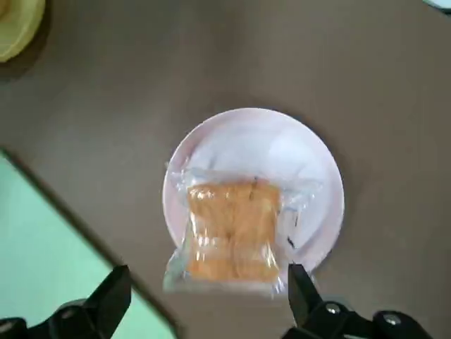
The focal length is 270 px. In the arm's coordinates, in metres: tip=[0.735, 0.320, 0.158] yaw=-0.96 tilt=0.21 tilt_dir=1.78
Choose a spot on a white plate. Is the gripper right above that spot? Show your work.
White plate: at (281, 138)
Going straight down, the gripper lands at: (231, 235)
Offset right in the image ≈ 0.040 m
Offset up in the image ≈ 0.083 m
Image right, in the arm's axes = (cos(yaw), sin(yaw)) = (cos(-0.96), sin(-0.96)) = (0.574, -0.819)
Image up, in the arm's axes = (-sin(yaw), cos(yaw)) = (0.819, 0.574)
Move = offset right * image right + offset up * image up = 0.040 * (0.574, -0.819) + 0.083 * (0.819, 0.574) = (0.091, 0.015) m
Target = tip + move = (0.735, 0.320) + (0.091, 0.015) = (0.826, 0.335) m
Distance to move = sqrt(0.091^2 + 0.015^2) = 0.092 m
Lined up (within 0.02 m)? 0.092 >= 0.02, so no
